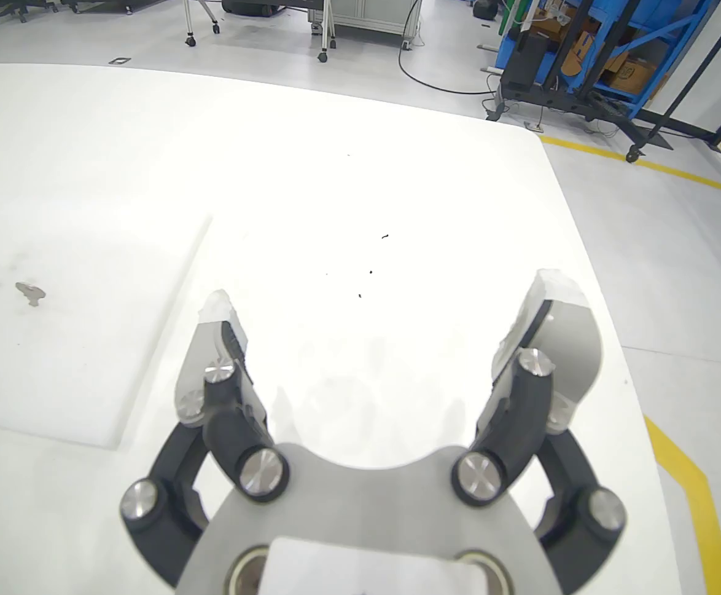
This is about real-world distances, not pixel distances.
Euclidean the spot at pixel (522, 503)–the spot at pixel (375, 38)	3532 mm
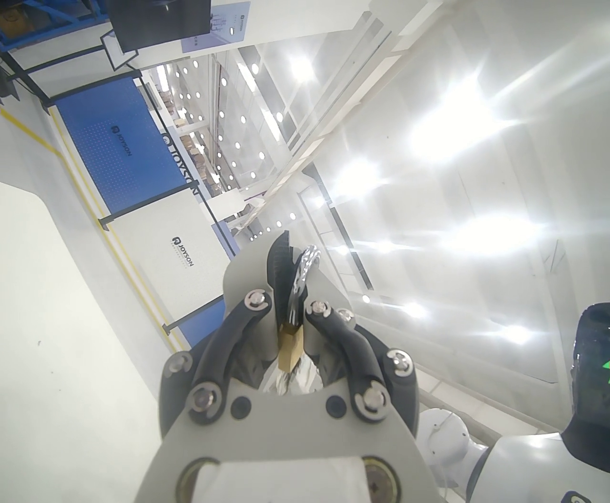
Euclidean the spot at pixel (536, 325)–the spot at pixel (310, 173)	7547 mm
